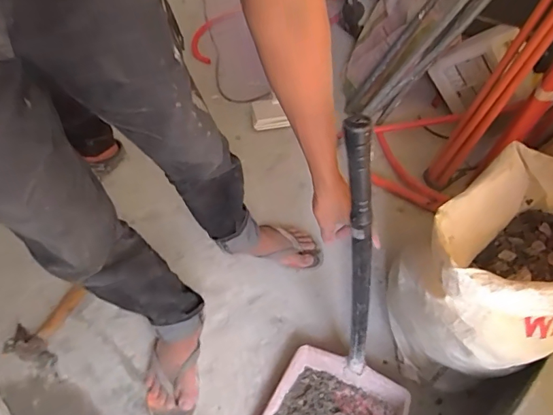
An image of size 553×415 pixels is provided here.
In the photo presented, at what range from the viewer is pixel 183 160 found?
0.704 meters

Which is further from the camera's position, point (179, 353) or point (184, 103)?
point (179, 353)

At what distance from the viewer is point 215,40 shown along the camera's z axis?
5.161ft

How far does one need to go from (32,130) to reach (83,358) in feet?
2.021

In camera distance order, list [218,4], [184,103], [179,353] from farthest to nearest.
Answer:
[218,4]
[179,353]
[184,103]

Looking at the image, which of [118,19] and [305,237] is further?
[305,237]

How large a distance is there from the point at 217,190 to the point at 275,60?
16.17 inches

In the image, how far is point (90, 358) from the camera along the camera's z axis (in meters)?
0.950

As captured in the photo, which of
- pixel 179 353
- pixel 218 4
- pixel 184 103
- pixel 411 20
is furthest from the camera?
pixel 218 4

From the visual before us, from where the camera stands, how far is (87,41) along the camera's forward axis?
19.97 inches

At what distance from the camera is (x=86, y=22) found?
0.495m

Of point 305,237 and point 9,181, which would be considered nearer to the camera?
point 9,181

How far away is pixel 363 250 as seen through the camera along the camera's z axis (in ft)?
1.895

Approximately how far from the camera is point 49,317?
1012mm

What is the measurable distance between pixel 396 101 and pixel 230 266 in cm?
60.9

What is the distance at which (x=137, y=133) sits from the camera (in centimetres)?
66.3

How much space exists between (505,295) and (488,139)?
74.2 cm

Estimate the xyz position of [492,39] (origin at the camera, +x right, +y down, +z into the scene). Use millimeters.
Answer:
(538, -419, 1047)

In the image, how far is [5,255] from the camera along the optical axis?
1.161 m

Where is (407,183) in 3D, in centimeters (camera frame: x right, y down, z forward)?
(34.7, -6.4, 112.2)

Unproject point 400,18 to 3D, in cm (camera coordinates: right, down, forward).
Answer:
(34.4, -52.4, 118.2)

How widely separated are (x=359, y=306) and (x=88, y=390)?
61.4 cm

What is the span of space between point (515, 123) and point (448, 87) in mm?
267
